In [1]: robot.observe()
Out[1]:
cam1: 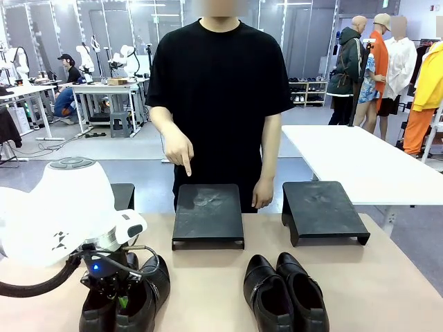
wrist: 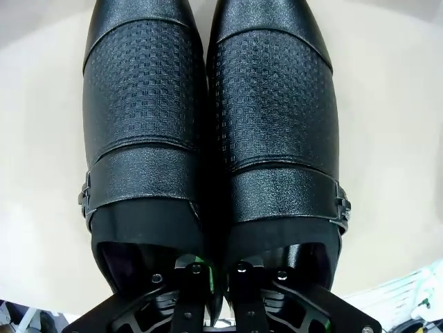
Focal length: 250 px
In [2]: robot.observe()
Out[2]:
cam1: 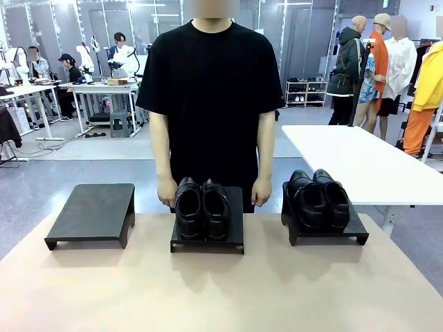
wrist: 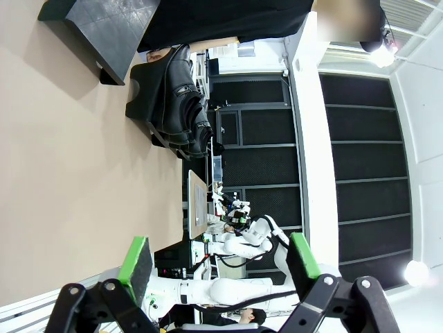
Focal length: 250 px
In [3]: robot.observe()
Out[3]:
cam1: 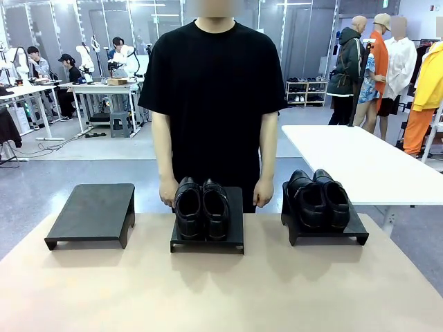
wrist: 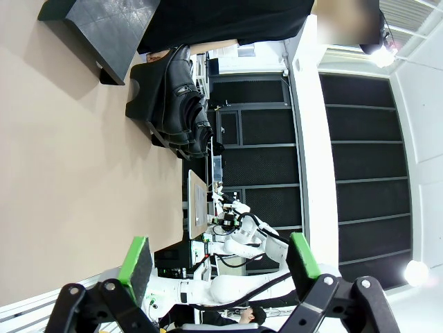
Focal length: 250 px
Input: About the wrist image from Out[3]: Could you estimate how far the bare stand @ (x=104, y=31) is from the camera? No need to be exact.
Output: 13 in
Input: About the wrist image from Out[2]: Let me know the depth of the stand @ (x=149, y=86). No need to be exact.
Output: 24 in
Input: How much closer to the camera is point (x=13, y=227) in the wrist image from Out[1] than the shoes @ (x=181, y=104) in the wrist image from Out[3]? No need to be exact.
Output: 17 in
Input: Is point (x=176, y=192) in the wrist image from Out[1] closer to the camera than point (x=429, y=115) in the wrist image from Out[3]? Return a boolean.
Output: true
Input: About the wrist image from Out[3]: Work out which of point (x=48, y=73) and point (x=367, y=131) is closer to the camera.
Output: point (x=48, y=73)
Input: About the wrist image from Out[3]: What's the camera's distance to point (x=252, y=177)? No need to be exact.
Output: 187 in
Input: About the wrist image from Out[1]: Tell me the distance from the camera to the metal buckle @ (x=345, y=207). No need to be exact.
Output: 5 in
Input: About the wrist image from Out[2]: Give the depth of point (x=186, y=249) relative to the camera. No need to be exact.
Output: 79 in
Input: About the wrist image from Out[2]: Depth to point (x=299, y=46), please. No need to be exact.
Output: 163 in
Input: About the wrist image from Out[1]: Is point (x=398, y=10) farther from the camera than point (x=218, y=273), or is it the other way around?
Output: point (x=398, y=10)
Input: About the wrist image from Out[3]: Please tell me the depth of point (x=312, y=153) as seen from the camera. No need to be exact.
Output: 168 in
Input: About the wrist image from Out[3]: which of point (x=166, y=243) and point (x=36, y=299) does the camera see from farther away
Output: point (x=166, y=243)
